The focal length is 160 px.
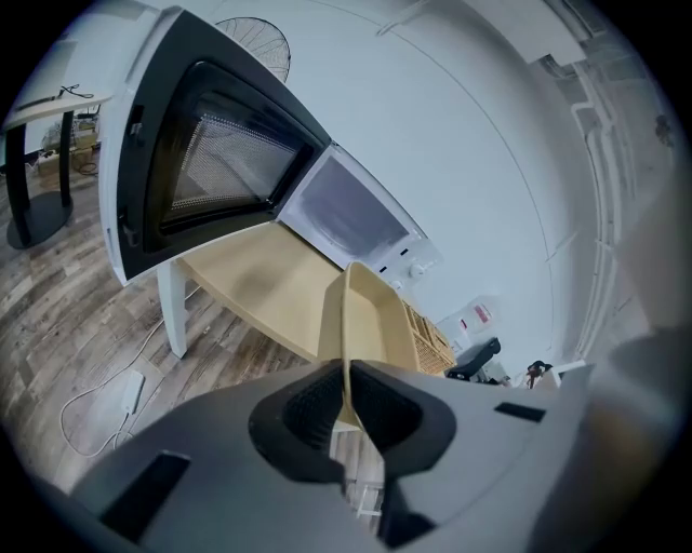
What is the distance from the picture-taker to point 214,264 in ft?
0.748

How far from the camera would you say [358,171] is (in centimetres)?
35.7

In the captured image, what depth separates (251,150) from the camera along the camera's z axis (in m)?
0.181

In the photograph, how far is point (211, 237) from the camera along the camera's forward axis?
225 millimetres

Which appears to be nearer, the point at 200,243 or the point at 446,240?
the point at 200,243

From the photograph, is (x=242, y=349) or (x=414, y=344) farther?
(x=242, y=349)

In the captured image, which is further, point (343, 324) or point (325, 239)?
point (325, 239)

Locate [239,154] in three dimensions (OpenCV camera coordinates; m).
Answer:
(-0.147, -0.170, 0.169)

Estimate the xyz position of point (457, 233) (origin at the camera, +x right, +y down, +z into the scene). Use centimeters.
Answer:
(94.8, -37.8, 120.8)

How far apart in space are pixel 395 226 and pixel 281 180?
1.016ft

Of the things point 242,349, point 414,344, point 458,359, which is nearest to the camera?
point 414,344

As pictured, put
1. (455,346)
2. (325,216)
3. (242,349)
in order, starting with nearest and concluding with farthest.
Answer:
(325,216), (242,349), (455,346)

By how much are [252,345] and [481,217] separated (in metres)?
1.985

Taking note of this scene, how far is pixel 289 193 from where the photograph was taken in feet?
1.193

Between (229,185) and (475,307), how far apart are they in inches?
81.10

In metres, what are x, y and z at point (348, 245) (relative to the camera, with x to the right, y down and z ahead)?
(0.007, -0.096, 0.478)

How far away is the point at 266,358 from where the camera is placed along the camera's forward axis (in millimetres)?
889

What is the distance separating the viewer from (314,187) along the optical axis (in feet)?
1.281

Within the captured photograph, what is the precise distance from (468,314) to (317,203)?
185.5 centimetres

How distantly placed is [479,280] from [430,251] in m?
1.476

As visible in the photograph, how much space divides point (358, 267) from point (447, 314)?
6.084 ft

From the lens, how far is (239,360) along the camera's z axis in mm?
762

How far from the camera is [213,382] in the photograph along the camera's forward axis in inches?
23.25
